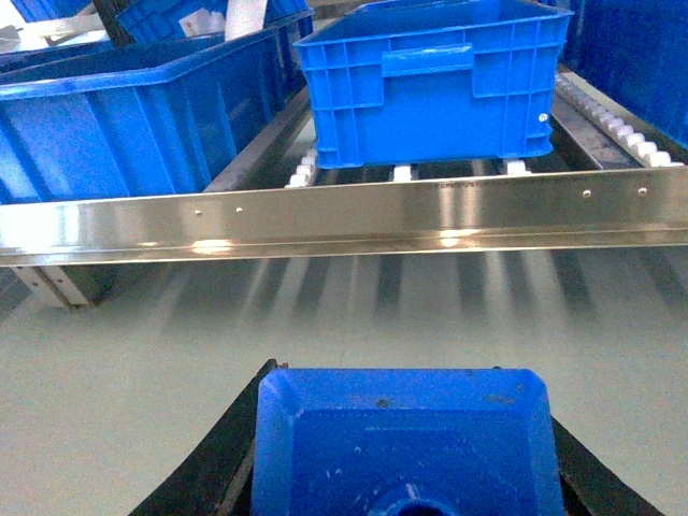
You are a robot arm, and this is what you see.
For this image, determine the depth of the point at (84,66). approx. 81.7 cm
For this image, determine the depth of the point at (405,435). approx. 6.2 cm
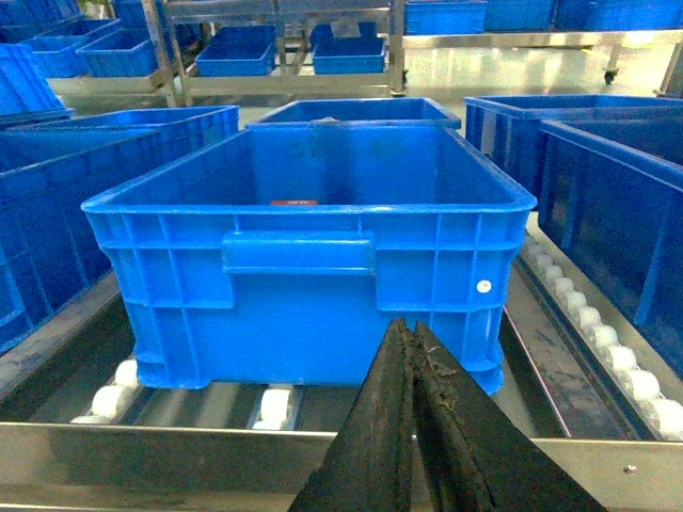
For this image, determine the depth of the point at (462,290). approx. 30.3 cm
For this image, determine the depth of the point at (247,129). approx. 67.4 cm
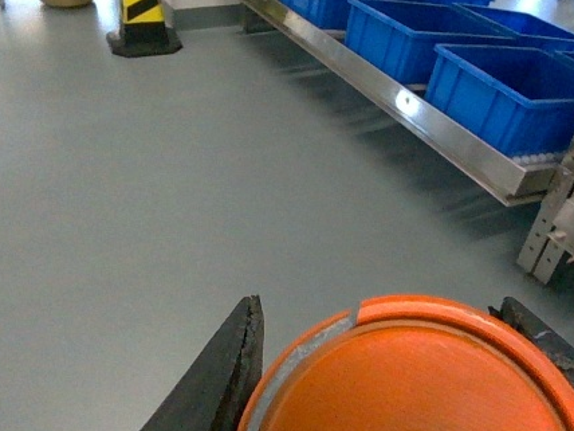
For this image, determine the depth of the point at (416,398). approx. 6.7 cm
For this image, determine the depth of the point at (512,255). approx. 163.1 cm
